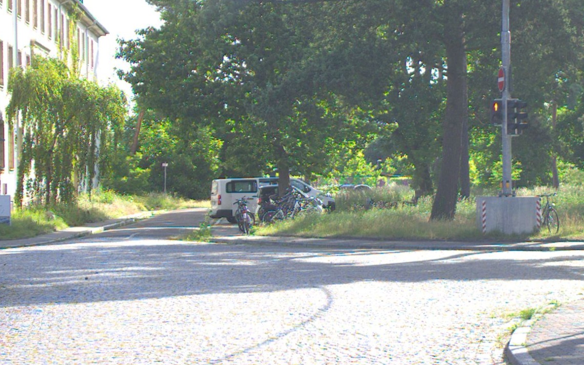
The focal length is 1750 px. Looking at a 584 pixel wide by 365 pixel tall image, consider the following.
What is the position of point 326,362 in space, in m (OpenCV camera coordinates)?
(0.30, 1.53, 15.00)

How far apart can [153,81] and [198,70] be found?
5.77 ft

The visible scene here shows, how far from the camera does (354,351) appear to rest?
15.9m

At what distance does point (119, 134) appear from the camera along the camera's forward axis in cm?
7311

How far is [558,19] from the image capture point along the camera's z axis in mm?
46034

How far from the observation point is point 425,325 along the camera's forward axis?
61.5 ft

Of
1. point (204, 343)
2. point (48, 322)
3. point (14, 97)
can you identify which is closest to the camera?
point (204, 343)

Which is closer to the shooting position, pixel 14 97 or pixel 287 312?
pixel 287 312

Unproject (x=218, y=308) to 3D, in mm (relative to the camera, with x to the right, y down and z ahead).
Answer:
(-872, 1469, 20587)

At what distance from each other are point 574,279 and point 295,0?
34514 millimetres

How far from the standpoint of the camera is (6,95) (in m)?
72.2

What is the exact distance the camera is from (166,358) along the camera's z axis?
15.0 m

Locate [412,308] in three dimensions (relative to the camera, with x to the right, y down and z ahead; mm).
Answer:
(1450, 1503, 20972)

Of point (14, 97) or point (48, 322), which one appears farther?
point (14, 97)

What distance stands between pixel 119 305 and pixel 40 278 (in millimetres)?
6678

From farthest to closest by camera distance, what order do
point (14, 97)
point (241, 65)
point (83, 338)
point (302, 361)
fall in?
point (14, 97), point (241, 65), point (83, 338), point (302, 361)

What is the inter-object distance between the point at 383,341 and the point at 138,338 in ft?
7.82

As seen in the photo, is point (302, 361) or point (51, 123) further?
point (51, 123)

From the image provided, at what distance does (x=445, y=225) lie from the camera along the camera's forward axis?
4543 centimetres

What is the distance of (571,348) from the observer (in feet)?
50.3

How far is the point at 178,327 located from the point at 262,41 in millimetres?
44752

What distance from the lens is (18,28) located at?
245ft

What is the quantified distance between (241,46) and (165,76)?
383 cm
